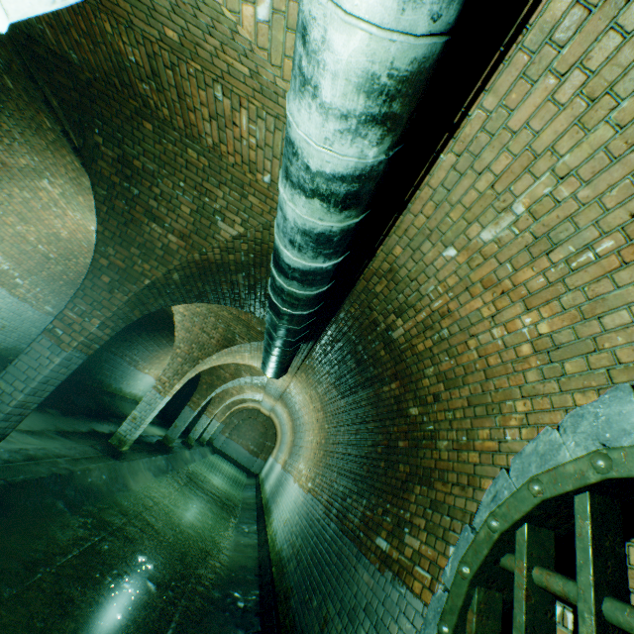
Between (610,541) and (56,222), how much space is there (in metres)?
10.5

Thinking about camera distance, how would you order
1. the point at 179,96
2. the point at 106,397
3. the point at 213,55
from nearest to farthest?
the point at 213,55, the point at 179,96, the point at 106,397

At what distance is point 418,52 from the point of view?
1106mm

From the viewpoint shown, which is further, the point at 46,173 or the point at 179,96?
the point at 46,173

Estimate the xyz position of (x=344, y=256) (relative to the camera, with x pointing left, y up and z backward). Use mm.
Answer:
(-214, 478, -2488)

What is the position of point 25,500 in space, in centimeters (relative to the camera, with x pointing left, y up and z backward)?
(416, -262, -452)

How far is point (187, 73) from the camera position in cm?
283

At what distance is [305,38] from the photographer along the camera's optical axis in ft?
3.94

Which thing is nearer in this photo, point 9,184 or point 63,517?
point 63,517

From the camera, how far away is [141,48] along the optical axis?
288cm

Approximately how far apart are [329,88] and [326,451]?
801cm

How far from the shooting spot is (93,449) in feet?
25.4

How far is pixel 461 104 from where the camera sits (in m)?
1.82

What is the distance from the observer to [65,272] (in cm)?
954

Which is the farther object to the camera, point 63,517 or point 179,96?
point 63,517

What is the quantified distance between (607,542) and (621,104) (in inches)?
72.3

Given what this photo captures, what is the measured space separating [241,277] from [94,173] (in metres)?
2.39

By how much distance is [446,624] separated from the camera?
161 centimetres

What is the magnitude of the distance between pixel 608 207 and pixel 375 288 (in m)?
2.34

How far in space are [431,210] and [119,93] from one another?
3678mm

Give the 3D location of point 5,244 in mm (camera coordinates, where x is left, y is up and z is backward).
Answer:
(7532, 1760, -7664)

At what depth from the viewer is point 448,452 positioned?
3.07 meters

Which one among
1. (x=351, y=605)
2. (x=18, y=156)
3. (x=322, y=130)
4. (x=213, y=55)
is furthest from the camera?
(x=18, y=156)
